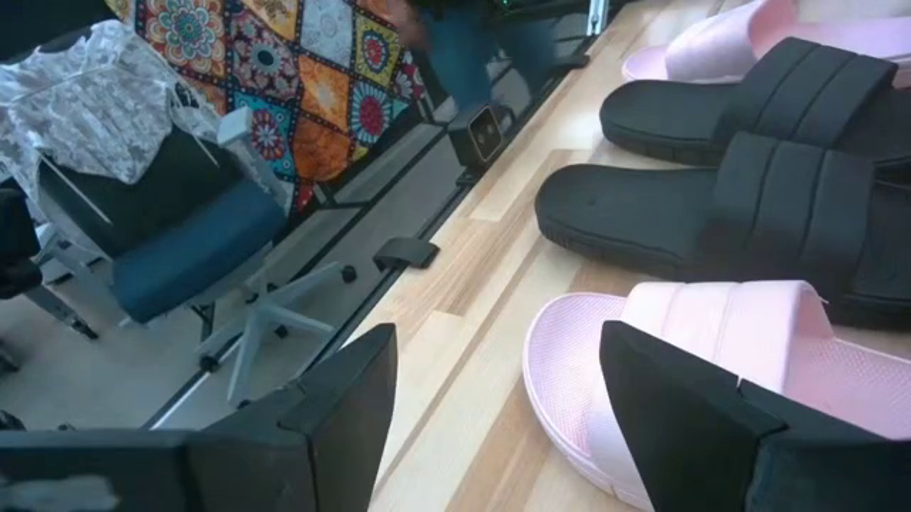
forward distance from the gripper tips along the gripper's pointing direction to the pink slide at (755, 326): 67 millimeters
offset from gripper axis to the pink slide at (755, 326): 109 millimeters right / 34 millimeters down
